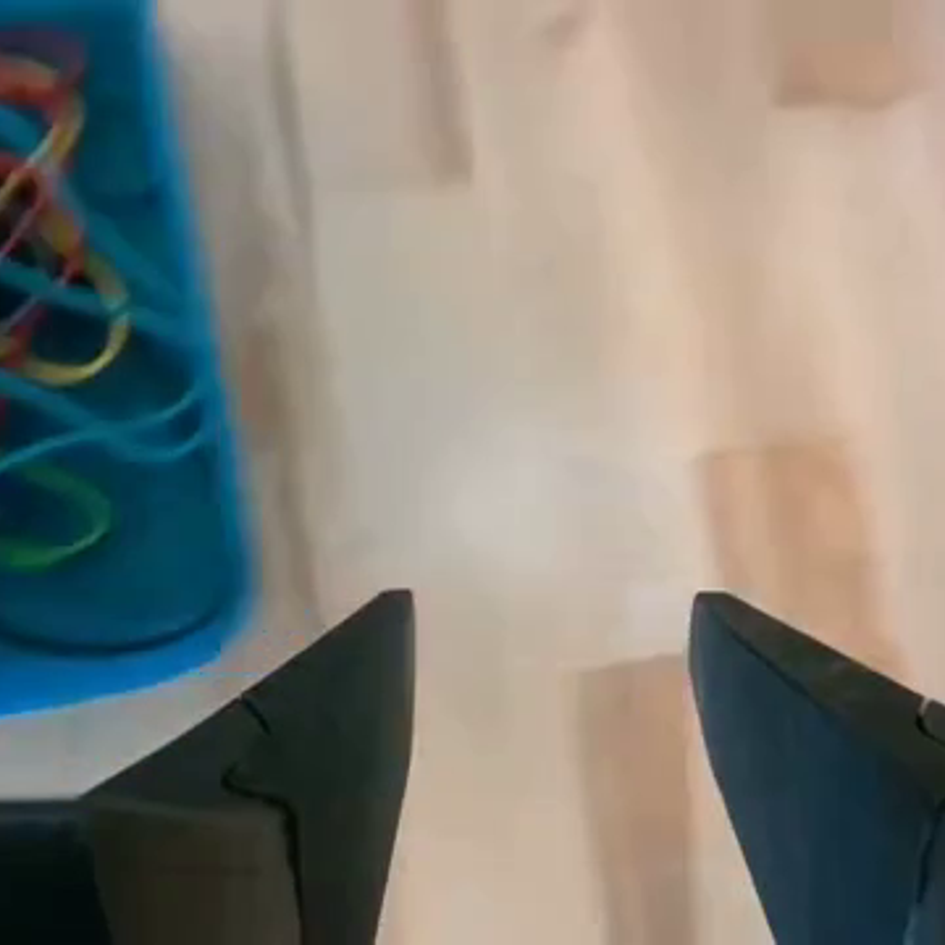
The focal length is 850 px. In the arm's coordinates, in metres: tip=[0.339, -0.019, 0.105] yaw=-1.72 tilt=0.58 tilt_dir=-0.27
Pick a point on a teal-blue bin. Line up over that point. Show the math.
Teal-blue bin: at (143, 602)
Spot straight below the gripper: (493, 649)
Error right in the picture: about -0.083 m
Error up in the picture: about 0.011 m
Picture right, in the arm's axes = (cos(yaw), sin(yaw)) = (cos(-1.72), sin(-1.72)) = (-0.149, -0.989)
Picture up, in the arm's axes = (-sin(yaw), cos(yaw)) = (0.989, -0.149)
Move = error right * picture right + error up * picture up = -0.083 * (-0.149, -0.989) + 0.011 * (0.989, -0.149) = (0.023, 0.080) m
Target = tip + move = (0.339, -0.019) + (0.023, 0.080) = (0.362, 0.061) m
Length of the move = sqrt(0.023^2 + 0.080^2) = 0.083 m
Lined up before moving (within 0.02 m)? 0.083 >= 0.02, so no
